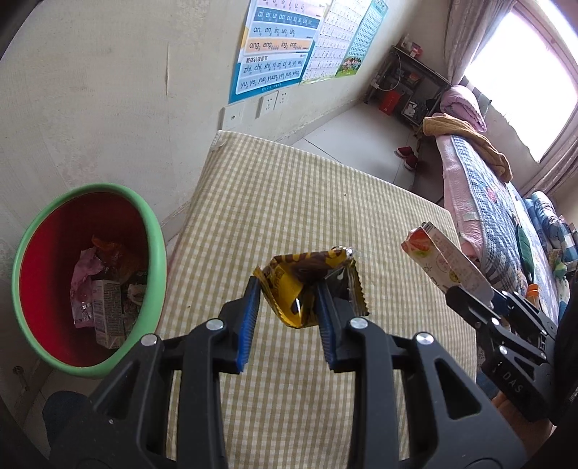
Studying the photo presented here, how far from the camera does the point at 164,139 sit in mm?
425

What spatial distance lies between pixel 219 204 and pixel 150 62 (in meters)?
0.302

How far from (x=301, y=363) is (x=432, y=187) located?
41.43 inches

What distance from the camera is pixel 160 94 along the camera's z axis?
329mm

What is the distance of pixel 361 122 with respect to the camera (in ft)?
5.299

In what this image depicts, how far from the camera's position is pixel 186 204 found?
68.8cm

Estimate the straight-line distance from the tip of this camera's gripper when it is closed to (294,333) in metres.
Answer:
0.127

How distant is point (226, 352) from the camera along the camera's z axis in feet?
0.221

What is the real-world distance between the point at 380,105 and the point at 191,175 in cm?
216.3

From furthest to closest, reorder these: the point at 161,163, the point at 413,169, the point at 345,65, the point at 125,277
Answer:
the point at 413,169 → the point at 345,65 → the point at 161,163 → the point at 125,277

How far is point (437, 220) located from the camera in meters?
0.423

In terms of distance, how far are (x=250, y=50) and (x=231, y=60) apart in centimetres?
6.8

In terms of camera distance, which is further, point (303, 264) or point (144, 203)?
point (144, 203)

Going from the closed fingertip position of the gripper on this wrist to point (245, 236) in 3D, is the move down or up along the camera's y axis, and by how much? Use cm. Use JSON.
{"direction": "up", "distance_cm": 2.2}

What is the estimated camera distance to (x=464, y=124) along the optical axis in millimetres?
1010

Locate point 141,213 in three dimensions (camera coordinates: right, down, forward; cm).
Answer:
(-16.1, -1.4, 20.6)

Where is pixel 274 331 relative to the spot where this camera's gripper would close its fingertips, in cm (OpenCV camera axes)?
(-1.5, 7.9, 9.1)

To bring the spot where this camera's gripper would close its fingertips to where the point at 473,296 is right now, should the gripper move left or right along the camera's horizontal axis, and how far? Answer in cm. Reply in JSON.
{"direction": "right", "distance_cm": 13.7}

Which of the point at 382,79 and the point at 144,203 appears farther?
the point at 382,79

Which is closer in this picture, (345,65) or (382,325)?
(382,325)

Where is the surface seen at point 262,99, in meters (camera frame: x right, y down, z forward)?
(-0.085, -0.420, 0.649)

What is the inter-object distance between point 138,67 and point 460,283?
0.515m

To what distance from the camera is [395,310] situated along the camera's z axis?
0.905 ft

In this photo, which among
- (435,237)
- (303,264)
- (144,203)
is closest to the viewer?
(303,264)

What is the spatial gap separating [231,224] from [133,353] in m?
0.229

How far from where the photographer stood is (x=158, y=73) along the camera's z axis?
0.286 meters

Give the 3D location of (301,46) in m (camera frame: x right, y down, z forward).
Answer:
(0.045, -0.611, 0.572)
